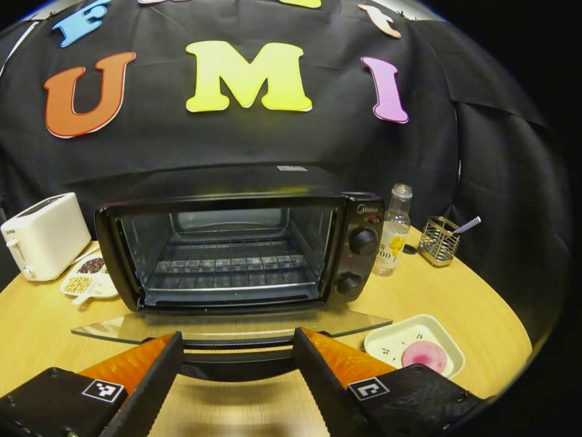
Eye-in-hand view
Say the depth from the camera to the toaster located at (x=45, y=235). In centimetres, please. 24 centimetres
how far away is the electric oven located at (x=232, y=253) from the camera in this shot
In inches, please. 14 inches
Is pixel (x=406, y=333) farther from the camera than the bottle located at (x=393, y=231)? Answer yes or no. no
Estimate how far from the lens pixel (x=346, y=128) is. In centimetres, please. 63 centimetres
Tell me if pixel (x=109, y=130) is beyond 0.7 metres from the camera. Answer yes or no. no
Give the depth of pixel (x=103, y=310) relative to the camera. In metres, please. 0.23 metres
